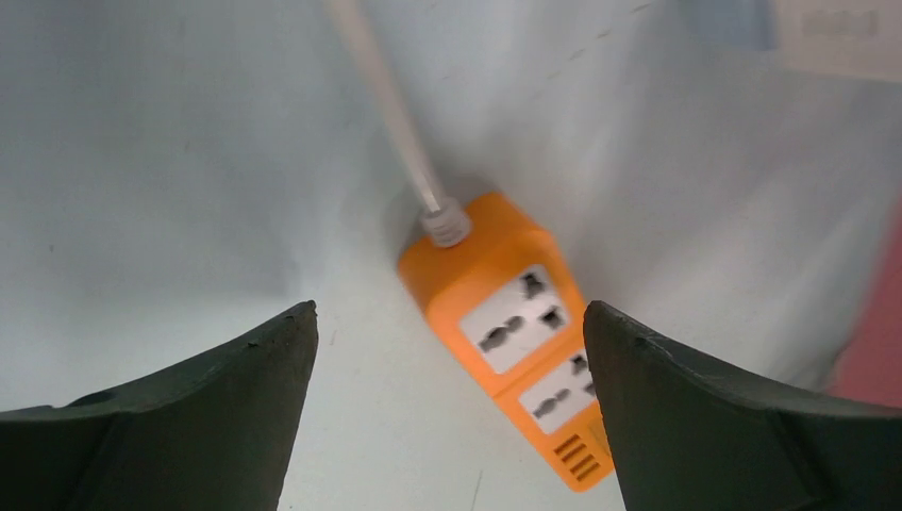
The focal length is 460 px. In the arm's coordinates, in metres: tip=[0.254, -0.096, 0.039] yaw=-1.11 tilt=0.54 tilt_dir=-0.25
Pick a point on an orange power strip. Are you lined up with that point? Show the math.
Orange power strip: pixel (493, 286)
Spot straight below the gripper: (449, 314)
Offset right in the image ≈ 0.015 m
Offset up in the image ≈ 0.008 m
Image right, in the arm's axes = (cos(yaw), sin(yaw)) = (cos(-1.11), sin(-1.11)) = (0.445, -0.896)
Image up, in the arm's axes = (-sin(yaw), cos(yaw)) = (0.896, 0.445)
Move = offset right × image right + offset up × image up = 0.015 × (0.445, -0.896) + 0.008 × (0.896, 0.445) = (0.014, -0.010) m
Goal = tip + move = (0.254, -0.096) + (0.014, -0.010) = (0.268, -0.106) m
Distance to move = √(0.014² + (-0.010)²) = 0.017 m
Lined up (within 0.02 m)? 0.017 < 0.02, so yes
